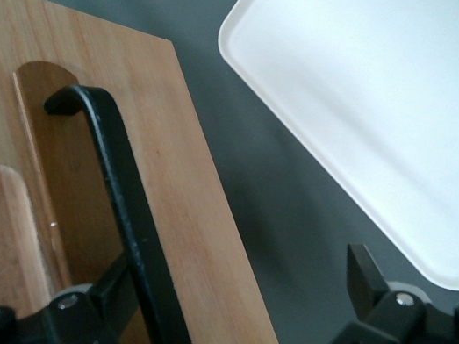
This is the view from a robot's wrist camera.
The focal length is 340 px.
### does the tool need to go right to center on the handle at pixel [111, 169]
No.

